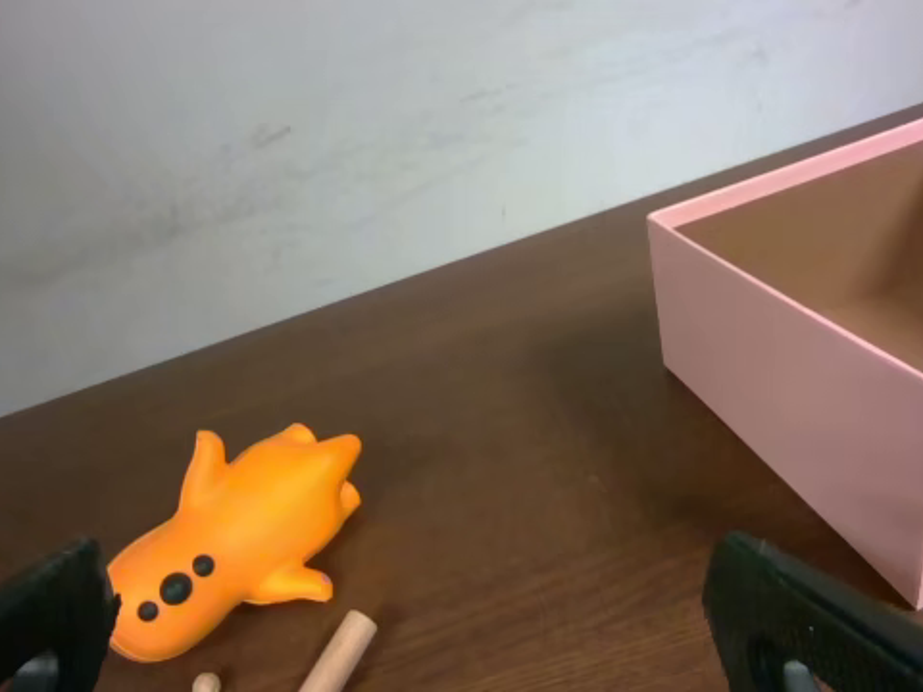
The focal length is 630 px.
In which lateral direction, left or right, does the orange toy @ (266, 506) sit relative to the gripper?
Left.
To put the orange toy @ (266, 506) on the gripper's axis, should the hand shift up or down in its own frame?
Down.
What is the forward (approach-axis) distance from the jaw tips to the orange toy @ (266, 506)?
172 mm.
